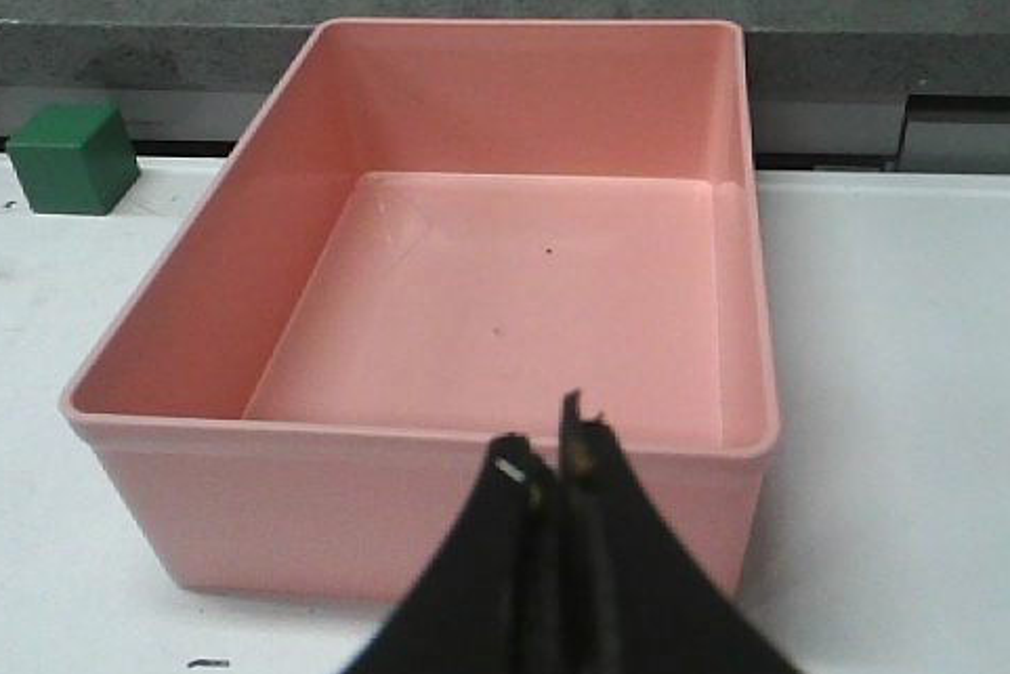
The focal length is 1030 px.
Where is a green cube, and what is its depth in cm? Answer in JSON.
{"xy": [72, 156], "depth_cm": 61.1}
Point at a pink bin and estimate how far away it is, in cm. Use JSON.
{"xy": [469, 221], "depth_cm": 60.5}
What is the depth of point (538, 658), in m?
0.080
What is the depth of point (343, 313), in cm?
54.3
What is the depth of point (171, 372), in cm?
42.1
